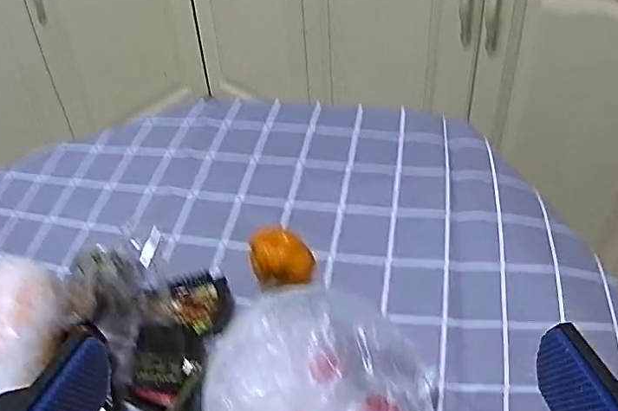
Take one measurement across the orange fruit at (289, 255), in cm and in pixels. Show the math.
Physical size ≈ 3.4 cm
Edge pixels: (249, 260), (312, 253)
Size in the image = √((312 - 249)² + (260 - 253)²) = 63 px
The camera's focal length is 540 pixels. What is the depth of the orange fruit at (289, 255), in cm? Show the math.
Distance = focal length · physical size / size in the image = 540 · 3.4 / 63 = 29.1 cm
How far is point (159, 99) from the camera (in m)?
1.383
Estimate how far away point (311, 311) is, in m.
0.235
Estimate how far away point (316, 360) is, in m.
0.217
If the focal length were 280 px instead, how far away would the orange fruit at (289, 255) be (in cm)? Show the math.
Distance = focal length · physical size / size in the image = 280 · 3.4 / 63 = 15.1 cm
